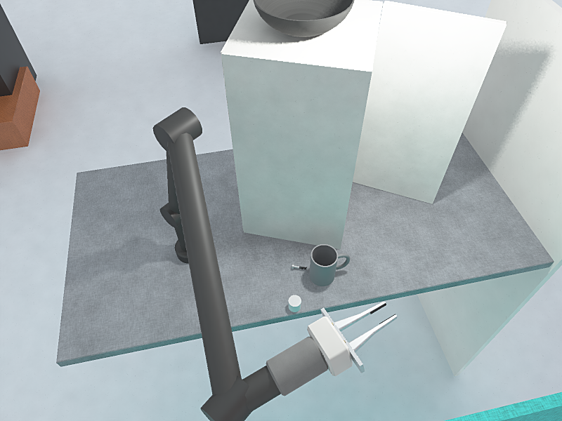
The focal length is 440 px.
How far does the camera sit from the mug at (325,258)? Tell me briefly.
The depth at the mug at (325,258) is 111.7 cm.

Where along the depth axis is pixel (491,78), counting from the camera? Tell me briefly.
The depth of pixel (491,78) is 127.2 cm.

From the cap at (294,303), how far is the bowl at (303,13)? Reply in plain English.
Straight-line distance, the cap at (294,303) to the bowl at (303,13): 63.8 cm.

How far does the camera sit from the bowl at (303,13)? Use a full sentence.
The bowl at (303,13) has a depth from the camera of 86.8 cm.

Find the real distance, not the image one, between pixel (186,150) and the mug at (325,258). Use a full sentence.
Between pixel (186,150) and the mug at (325,258), the distance is 51.8 cm.

I want to know how far the cap at (294,303) is from the camera. Tell me briefly.
The cap at (294,303) sits 104.4 cm from the camera.

Depth of pixel (186,150) from the viewer? Tell me briefly.
The depth at pixel (186,150) is 73.9 cm.

